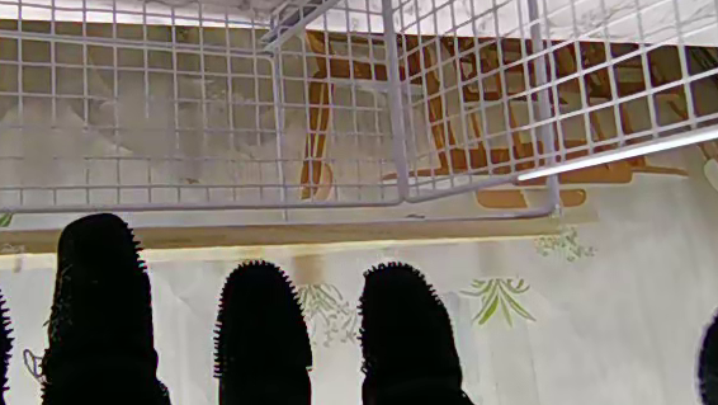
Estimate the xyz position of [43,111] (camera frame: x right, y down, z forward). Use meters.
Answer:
(-0.322, -0.093, 0.675)

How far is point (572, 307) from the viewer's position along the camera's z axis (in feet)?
2.64

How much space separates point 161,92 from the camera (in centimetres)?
72.1

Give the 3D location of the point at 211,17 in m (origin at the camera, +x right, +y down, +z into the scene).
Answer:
(-0.113, -0.140, 0.512)

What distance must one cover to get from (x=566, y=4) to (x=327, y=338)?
379 millimetres

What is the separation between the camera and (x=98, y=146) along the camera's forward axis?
68.1cm

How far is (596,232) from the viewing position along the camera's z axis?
2.772ft

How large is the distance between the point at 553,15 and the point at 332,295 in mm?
338

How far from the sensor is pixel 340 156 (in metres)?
0.77

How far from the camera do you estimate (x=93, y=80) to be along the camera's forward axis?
27.37 inches

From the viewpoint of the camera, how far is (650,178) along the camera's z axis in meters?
0.90

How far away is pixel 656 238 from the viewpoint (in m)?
0.88

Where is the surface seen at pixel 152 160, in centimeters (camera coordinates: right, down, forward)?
(-21.4, -4.3, 69.5)

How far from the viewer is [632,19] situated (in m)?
0.61
